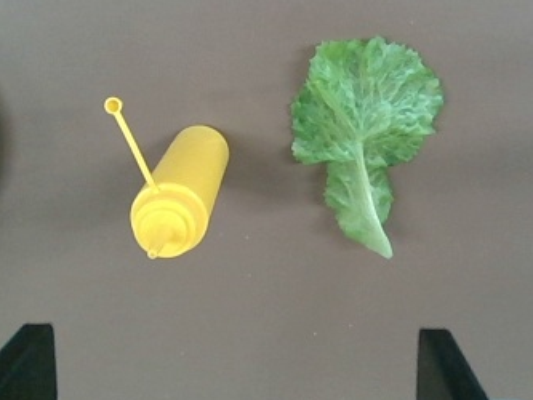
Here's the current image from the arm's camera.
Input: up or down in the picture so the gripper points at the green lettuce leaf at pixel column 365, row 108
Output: up
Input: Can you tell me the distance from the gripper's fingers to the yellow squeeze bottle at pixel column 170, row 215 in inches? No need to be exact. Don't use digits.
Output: eight inches
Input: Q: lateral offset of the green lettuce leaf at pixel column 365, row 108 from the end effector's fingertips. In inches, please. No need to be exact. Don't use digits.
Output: right three inches
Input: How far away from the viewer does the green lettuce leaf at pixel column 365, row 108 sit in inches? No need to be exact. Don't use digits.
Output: nineteen inches
